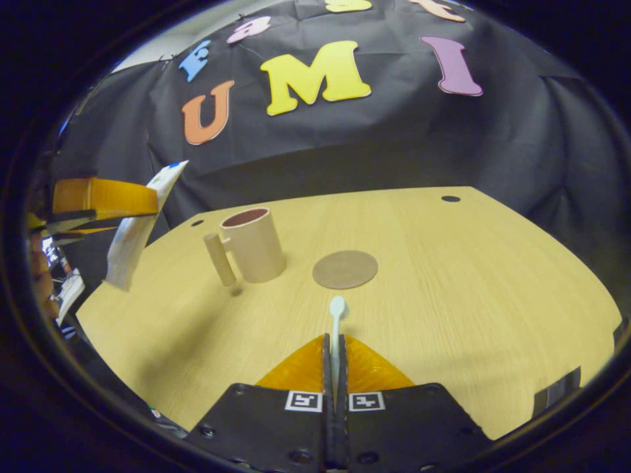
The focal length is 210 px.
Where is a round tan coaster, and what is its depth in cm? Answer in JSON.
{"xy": [346, 268], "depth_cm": 28.6}
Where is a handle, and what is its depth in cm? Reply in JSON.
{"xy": [215, 245], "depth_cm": 21.5}
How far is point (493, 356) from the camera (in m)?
0.120
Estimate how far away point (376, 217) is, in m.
0.432
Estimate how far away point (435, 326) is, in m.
0.172
